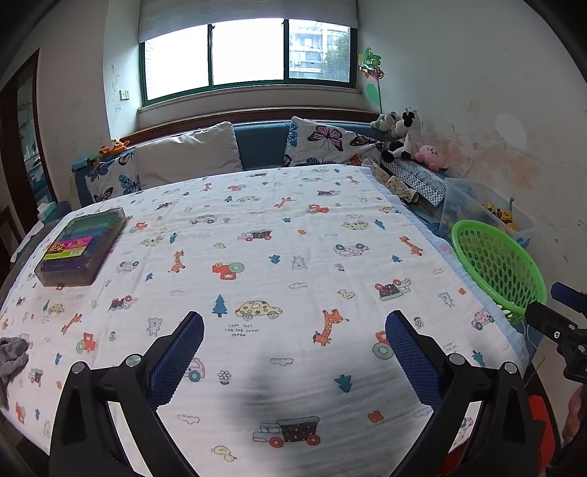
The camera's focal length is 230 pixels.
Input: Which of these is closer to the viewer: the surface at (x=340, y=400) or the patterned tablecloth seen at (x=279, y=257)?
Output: surface at (x=340, y=400)
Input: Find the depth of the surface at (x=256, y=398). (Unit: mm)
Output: 170
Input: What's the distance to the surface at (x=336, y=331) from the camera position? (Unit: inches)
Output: 8.9
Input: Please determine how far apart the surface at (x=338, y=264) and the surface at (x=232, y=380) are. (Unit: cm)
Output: 20.1
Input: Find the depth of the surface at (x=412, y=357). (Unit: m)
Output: 0.077
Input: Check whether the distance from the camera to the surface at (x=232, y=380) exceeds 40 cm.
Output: no
